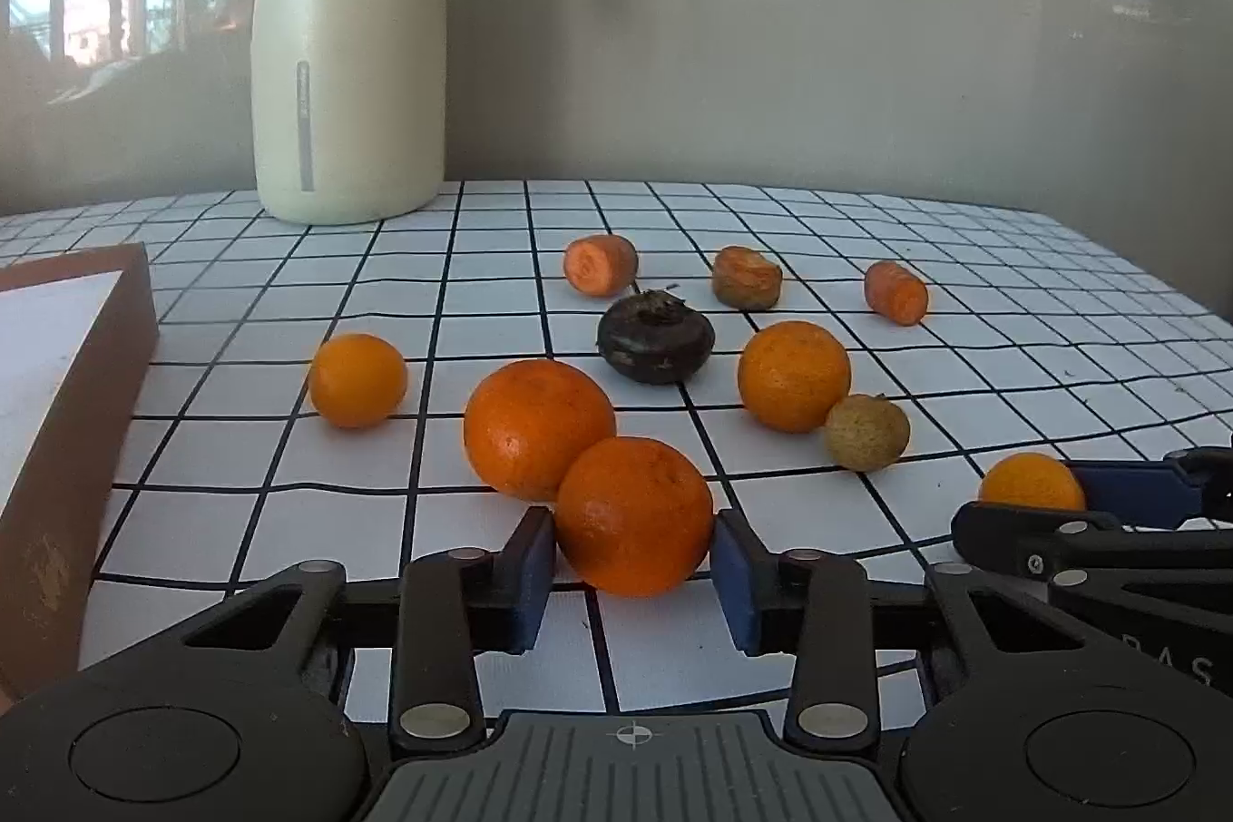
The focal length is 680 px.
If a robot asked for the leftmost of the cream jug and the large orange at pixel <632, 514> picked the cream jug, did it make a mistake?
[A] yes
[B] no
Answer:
[B] no
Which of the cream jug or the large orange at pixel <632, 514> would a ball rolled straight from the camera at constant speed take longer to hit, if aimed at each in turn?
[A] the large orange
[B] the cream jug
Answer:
[B] the cream jug
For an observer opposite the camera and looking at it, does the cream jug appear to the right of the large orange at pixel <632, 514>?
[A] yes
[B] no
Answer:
[A] yes
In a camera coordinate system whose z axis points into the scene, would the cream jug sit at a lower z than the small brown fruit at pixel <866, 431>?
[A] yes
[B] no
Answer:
[B] no
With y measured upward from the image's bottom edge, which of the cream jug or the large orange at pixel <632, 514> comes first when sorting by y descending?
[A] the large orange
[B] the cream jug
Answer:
[B] the cream jug
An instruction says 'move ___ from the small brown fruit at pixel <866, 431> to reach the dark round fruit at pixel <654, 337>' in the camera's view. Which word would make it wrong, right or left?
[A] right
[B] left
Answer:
[A] right
